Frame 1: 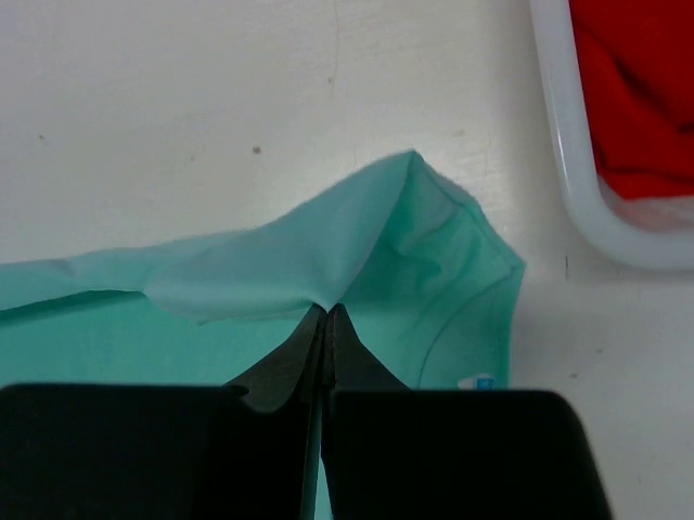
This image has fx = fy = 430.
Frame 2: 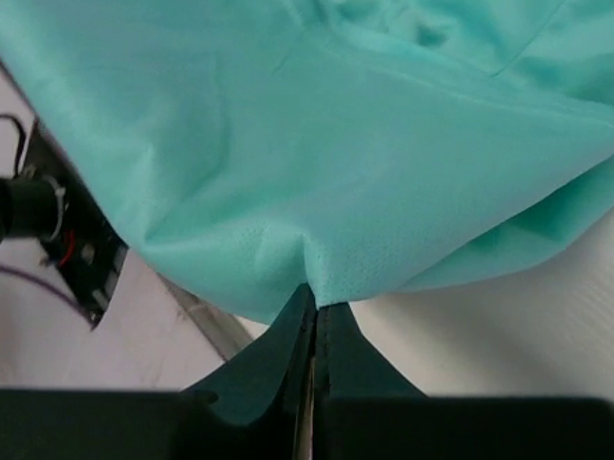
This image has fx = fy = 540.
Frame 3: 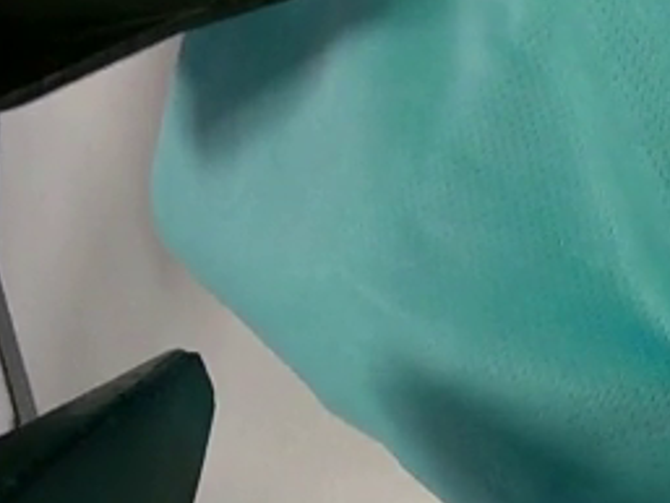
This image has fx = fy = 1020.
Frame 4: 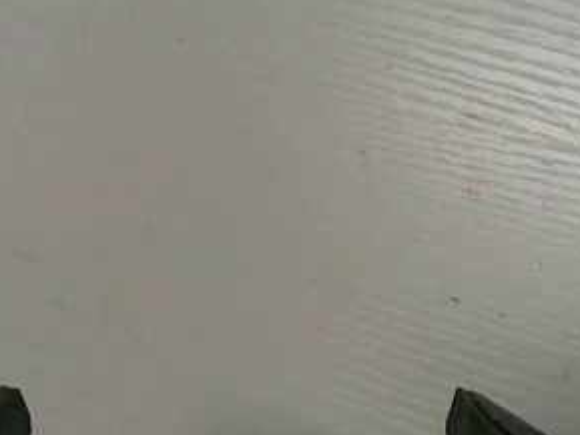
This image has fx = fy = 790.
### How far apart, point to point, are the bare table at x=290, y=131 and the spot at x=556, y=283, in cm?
9.3 centimetres

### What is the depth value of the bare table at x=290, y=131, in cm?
It's about 25.1 centimetres away.

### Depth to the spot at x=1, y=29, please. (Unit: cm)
That's 30.5 centimetres.

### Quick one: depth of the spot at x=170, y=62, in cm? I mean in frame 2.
Depth: 21.3 centimetres.

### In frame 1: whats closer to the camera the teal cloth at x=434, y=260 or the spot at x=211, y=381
The teal cloth at x=434, y=260 is the nearer one.

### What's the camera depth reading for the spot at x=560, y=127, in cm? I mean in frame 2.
Maybe 22.7 centimetres.

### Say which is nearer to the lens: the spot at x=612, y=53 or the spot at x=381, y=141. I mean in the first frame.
The nearer one is the spot at x=612, y=53.

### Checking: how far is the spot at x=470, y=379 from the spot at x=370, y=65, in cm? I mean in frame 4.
~9.7 centimetres

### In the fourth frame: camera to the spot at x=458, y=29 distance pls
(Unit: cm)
That's 23.2 centimetres.

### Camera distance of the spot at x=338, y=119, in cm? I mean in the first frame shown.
About 29.8 centimetres.

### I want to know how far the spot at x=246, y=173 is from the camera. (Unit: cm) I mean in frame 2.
It's roughly 18.6 centimetres from the lens.

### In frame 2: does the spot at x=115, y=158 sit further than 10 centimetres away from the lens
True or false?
true

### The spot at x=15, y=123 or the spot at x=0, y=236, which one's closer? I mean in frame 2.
The spot at x=0, y=236, it seems.

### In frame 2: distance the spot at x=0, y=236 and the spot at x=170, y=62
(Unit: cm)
38.0 centimetres or so.

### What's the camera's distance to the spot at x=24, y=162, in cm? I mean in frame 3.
Maybe 69.4 centimetres.

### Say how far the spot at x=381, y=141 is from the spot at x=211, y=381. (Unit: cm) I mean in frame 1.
I get 22.5 centimetres.

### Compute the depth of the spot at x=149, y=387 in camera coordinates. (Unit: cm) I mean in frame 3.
About 13.2 centimetres.

